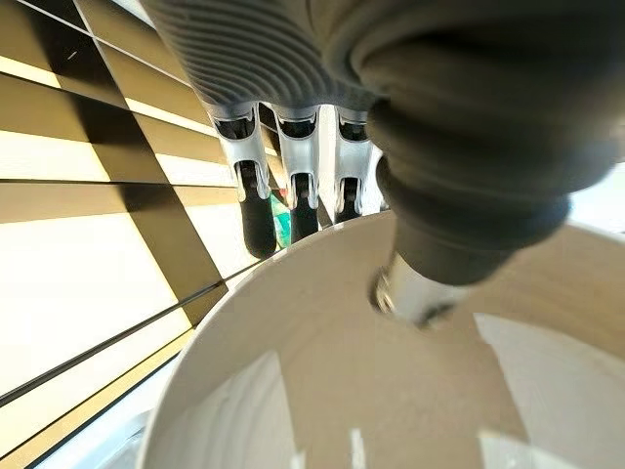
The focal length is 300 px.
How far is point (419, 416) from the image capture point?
0.127 m

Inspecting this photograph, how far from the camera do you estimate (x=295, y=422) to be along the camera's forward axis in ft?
0.407

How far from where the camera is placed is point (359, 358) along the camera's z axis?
139 mm

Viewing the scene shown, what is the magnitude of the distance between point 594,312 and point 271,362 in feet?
0.402

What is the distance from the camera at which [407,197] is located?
2.61 inches

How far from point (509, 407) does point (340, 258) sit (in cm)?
8.8

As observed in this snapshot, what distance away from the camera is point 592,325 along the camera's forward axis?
111 mm

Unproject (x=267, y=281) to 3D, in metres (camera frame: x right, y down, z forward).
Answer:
(-0.021, 0.012, 0.125)

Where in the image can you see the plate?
(392, 400)

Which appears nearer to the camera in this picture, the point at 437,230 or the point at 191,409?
the point at 437,230

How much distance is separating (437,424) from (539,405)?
0.038 metres

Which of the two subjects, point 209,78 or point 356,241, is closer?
point 209,78

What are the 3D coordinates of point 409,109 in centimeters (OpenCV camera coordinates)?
(1.6, -2.6, 5.5)

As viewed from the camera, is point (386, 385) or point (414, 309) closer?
point (414, 309)

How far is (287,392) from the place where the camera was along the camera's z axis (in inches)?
5.04

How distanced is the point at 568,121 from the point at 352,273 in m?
0.095

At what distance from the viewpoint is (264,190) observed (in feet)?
0.441

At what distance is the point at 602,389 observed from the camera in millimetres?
108
